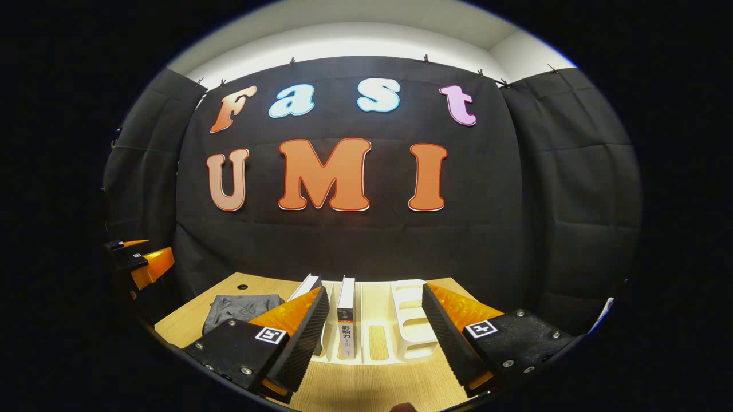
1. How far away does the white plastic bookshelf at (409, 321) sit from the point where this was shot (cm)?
32.2 cm
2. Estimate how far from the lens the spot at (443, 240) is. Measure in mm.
710 mm
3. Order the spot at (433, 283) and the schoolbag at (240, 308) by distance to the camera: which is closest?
The schoolbag at (240, 308)
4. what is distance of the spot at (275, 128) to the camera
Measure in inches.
23.3 in
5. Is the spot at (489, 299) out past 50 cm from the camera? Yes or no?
Yes
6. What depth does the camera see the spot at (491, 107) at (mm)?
583 mm
